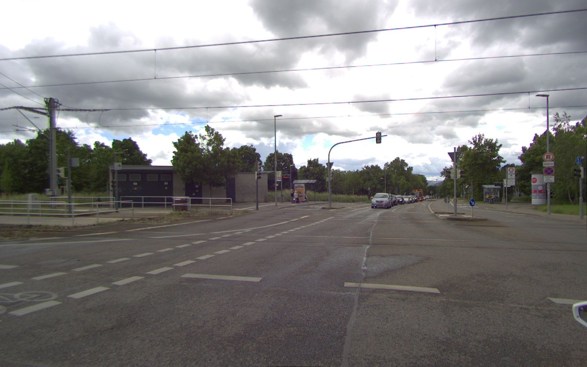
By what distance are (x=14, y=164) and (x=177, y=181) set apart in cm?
2919

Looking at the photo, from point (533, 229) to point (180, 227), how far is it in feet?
45.3

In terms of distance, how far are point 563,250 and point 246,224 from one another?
10829mm

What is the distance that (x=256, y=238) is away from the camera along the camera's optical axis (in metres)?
9.89

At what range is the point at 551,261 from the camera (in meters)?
6.59

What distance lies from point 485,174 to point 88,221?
187 feet

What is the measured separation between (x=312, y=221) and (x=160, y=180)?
70.1 feet

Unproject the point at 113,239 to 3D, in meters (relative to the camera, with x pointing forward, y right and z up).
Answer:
(9.34, -5.65, -1.61)

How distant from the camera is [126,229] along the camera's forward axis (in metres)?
11.7

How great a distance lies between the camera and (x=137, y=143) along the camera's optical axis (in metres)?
47.9

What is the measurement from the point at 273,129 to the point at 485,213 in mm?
17838

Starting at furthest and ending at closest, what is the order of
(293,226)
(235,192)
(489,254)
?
(235,192) → (293,226) → (489,254)

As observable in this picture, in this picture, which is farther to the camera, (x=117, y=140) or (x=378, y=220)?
(x=117, y=140)

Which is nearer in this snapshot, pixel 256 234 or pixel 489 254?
pixel 489 254

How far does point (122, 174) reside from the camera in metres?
28.7

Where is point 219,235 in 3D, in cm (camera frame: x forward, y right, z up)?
(1023, -260, -162)

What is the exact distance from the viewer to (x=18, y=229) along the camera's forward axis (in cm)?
1204

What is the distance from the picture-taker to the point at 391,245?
850 cm

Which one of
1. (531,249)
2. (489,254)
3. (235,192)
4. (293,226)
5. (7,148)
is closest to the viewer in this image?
(489,254)

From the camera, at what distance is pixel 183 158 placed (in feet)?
87.1

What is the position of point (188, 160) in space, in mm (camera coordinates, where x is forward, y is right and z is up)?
(26341, -9419, 2162)

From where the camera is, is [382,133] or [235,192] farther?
[235,192]

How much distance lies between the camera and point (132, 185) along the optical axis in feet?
95.5
